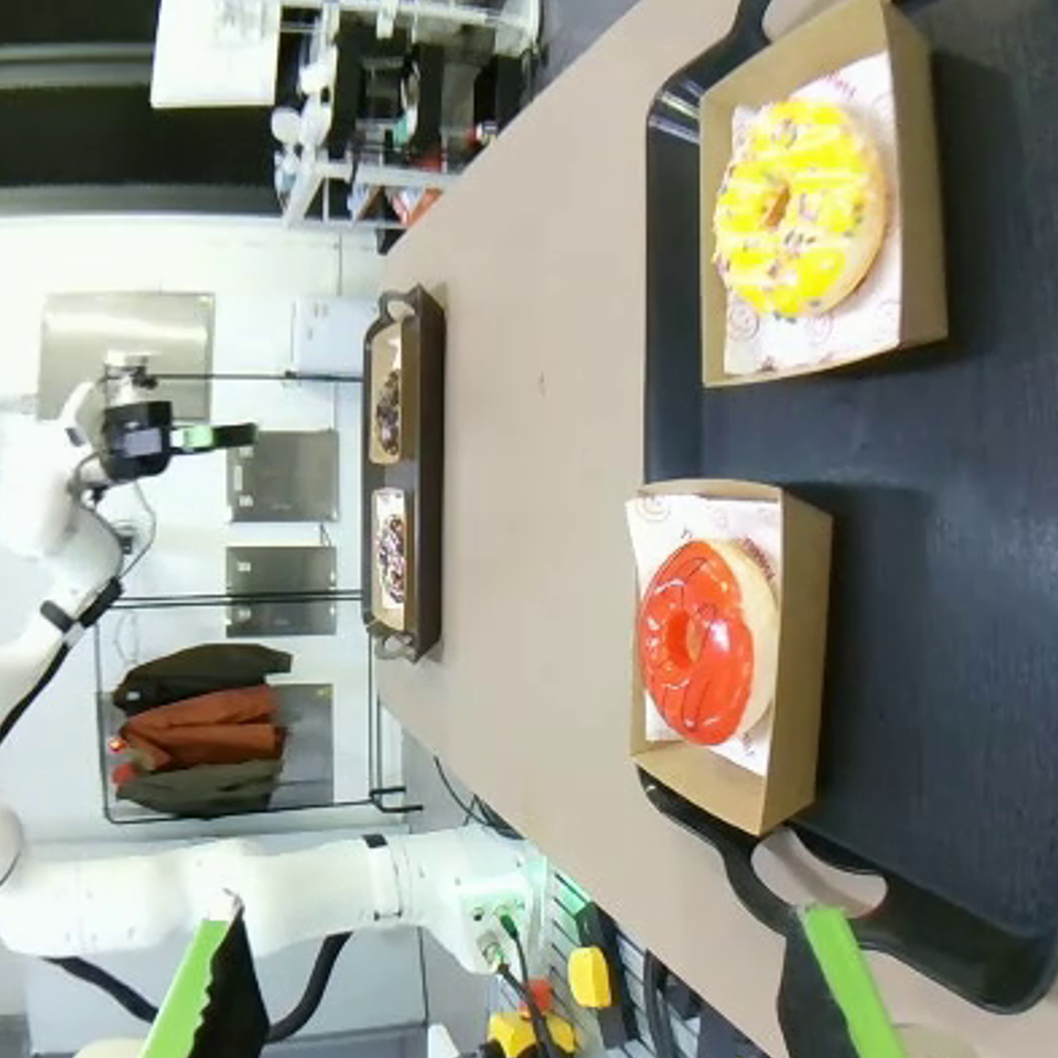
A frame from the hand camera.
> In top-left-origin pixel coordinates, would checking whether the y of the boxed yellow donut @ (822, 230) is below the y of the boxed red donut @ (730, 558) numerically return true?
yes
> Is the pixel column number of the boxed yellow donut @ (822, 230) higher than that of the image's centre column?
yes
